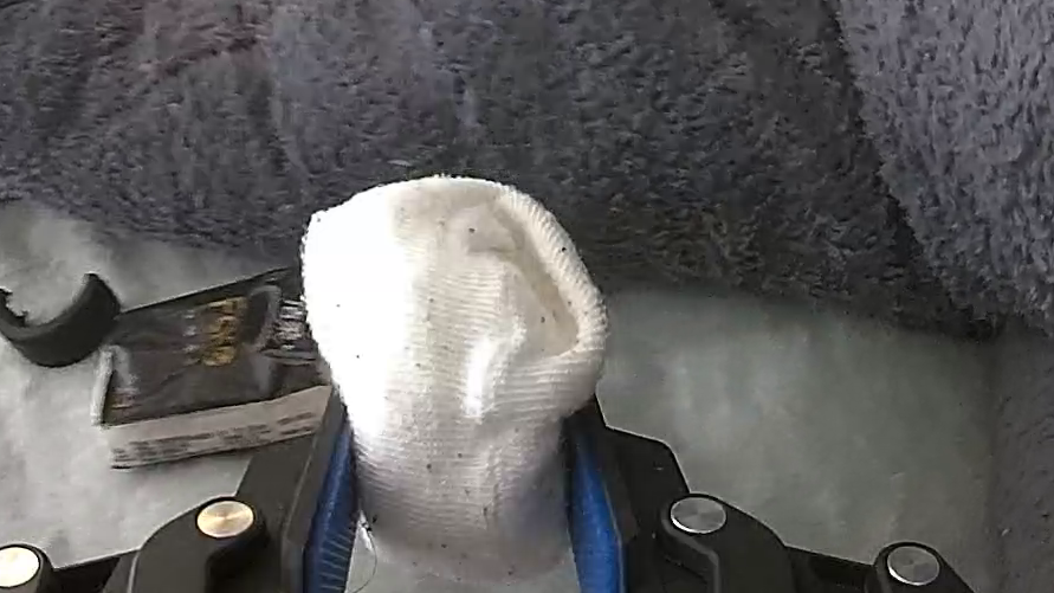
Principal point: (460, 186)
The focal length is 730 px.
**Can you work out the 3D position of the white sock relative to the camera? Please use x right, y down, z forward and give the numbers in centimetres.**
(0.0, 2.4, 9.4)

